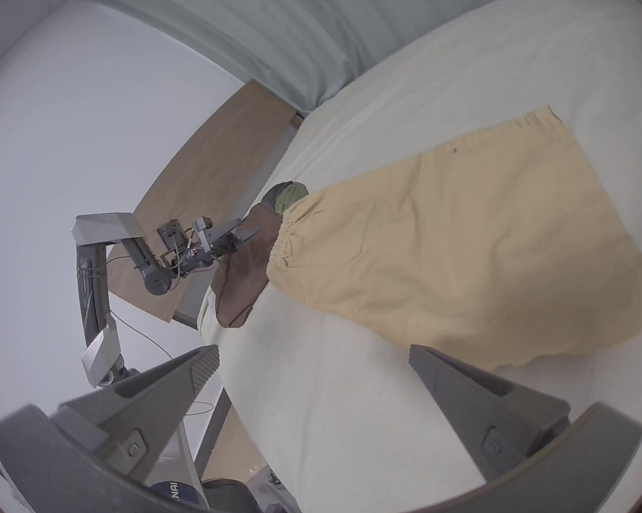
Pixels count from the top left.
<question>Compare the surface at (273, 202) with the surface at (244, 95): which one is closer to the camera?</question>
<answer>The surface at (273, 202).</answer>
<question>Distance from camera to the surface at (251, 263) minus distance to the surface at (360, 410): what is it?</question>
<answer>0.338 m.</answer>
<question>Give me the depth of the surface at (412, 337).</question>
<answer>0.176 m.</answer>
